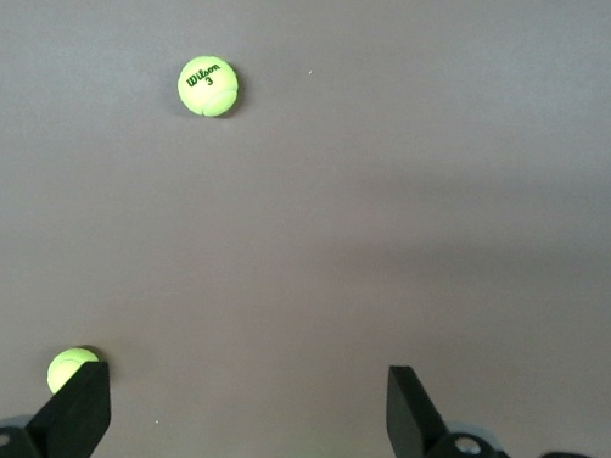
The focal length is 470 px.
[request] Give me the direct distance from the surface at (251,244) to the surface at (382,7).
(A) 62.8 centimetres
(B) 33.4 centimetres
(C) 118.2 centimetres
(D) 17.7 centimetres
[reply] (B)
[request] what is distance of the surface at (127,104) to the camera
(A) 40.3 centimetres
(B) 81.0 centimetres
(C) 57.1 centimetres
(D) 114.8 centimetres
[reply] (C)
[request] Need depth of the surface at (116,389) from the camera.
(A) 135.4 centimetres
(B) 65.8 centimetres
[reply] (B)
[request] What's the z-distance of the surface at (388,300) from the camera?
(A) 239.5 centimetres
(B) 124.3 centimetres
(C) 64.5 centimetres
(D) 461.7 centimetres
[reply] (C)
